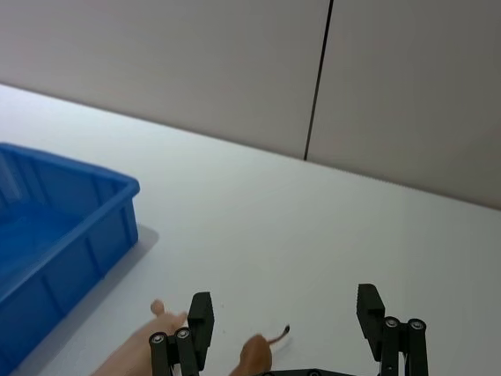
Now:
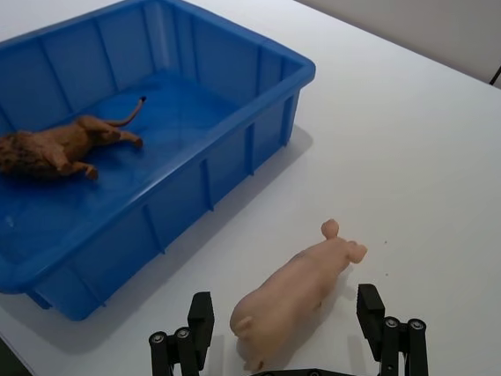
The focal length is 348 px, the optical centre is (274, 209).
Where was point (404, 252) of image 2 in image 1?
[238, 308]
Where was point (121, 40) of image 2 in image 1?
out of view
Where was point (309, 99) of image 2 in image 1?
[155, 200]
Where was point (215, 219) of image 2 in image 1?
[70, 324]
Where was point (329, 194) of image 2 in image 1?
[174, 276]
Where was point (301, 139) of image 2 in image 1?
[148, 236]
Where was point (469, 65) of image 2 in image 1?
[285, 148]
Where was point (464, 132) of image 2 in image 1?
[283, 201]
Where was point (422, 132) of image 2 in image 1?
[250, 208]
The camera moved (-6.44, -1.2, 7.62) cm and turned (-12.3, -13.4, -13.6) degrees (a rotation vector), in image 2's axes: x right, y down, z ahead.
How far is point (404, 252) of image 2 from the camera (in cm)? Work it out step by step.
In image 1: (238, 308)
Lens distortion: small
Corrected for the turn = (238, 308) rotated by (12.3, 13.4, 13.6) degrees = (306, 230)
Parallax in x = 306 - 404 = -98 px
Pixels from centre = 306 - 274 = 32 px
Depth = (focal length × move right - pixels from centre × move ahead) / parallax = (348 × (-6.44) - 32 × 7.62) / (-98) = (-2241.12 - 243.84) / (-98) = -2484.96 / (-98) = 25.4 cm
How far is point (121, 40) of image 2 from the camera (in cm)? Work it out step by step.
In image 1: out of view, so can't triangulate
Estimated depth ≈ 30.0 cm
